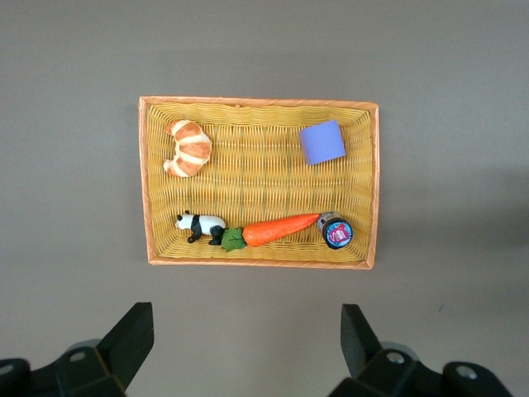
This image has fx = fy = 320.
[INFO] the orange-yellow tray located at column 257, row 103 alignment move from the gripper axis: 0.006m to the left; 0.190m up
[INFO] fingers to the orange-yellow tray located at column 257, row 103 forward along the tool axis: 0.377m
